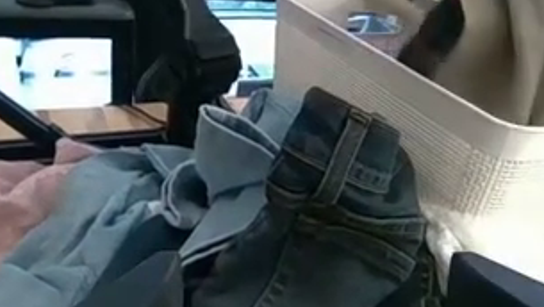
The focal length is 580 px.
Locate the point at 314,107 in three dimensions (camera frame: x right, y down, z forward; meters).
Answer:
(0.023, -0.024, 0.315)

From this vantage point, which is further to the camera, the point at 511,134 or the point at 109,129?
the point at 109,129

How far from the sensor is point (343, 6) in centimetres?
67.2

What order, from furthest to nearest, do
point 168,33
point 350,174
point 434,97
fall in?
1. point 168,33
2. point 434,97
3. point 350,174

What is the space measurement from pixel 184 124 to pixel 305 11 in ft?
0.648

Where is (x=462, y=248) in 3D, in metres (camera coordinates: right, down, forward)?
(0.136, 0.068, 0.410)

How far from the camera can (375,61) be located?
0.491m

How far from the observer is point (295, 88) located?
24.99 inches

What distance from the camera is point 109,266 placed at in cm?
44.3

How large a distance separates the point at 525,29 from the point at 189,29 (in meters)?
0.342

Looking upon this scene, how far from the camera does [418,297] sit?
0.372 metres

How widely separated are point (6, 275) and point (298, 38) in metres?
0.361

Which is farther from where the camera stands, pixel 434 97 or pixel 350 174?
pixel 434 97

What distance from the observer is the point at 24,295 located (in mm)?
407

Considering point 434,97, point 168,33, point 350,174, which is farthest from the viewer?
point 168,33

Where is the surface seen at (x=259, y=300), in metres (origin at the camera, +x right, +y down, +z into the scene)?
(-0.007, 0.085, 0.331)

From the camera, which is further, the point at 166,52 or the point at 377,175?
the point at 166,52

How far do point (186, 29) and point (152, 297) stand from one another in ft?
1.871

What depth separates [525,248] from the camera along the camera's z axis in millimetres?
455

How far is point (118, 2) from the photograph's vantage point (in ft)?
3.427

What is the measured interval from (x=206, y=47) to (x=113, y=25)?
464mm

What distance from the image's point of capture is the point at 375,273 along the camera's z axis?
1.118 feet

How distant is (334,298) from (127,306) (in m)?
0.265
